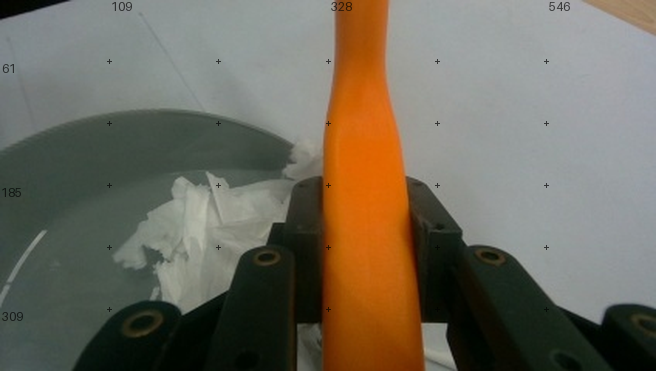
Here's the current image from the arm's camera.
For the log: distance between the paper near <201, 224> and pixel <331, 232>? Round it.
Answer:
approx. 4 inches
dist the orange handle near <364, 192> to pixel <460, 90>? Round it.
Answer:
approx. 6 inches
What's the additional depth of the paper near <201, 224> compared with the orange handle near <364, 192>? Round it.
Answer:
approx. 3 inches
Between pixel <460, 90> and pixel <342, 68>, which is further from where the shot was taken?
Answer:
pixel <460, 90>
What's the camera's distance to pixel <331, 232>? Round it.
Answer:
approx. 3 inches
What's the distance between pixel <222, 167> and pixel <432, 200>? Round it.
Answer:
approx. 5 inches
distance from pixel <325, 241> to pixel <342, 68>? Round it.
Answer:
approx. 2 inches
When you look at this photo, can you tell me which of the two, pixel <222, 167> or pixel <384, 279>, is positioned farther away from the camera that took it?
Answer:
pixel <222, 167>
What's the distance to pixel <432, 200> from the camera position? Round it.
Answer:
approx. 4 inches
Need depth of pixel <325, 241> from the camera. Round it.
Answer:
approx. 3 inches
